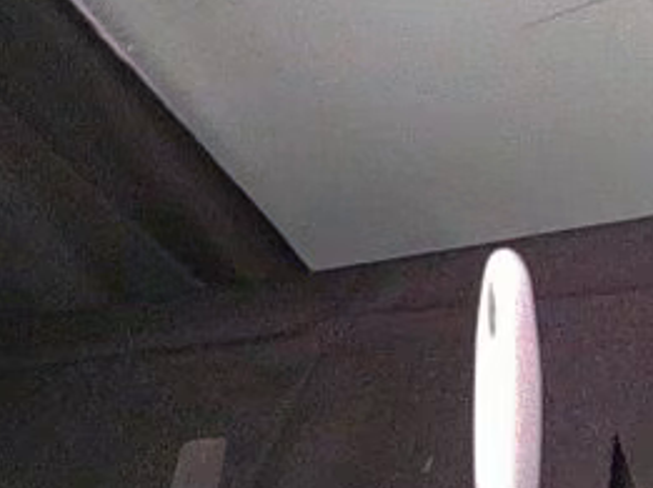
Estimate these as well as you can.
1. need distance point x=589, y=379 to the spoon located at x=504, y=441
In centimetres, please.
Just about 22.8 cm.
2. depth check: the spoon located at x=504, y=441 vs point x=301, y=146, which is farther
Point x=301, y=146 is further.
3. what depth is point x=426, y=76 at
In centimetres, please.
It's 84.5 cm away.
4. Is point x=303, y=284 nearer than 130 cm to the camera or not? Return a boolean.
True
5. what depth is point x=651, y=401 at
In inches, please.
The camera is 14.3 in from point x=651, y=401.
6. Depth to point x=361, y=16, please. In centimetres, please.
Estimated at 82.2 cm.
